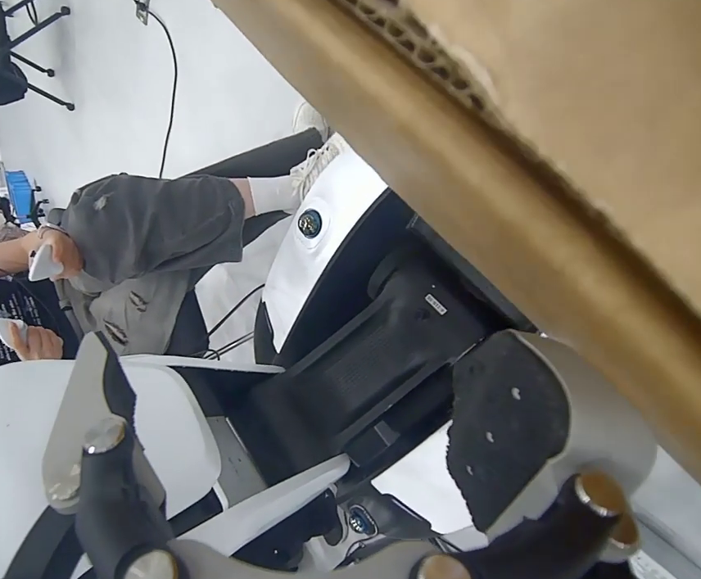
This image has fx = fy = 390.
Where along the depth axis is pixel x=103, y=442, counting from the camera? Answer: ~76 mm
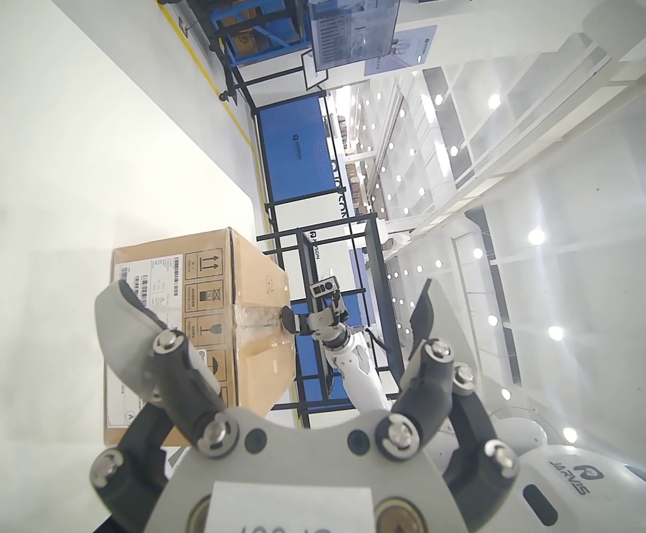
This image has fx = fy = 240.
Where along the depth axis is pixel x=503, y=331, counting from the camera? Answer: ~4575 mm
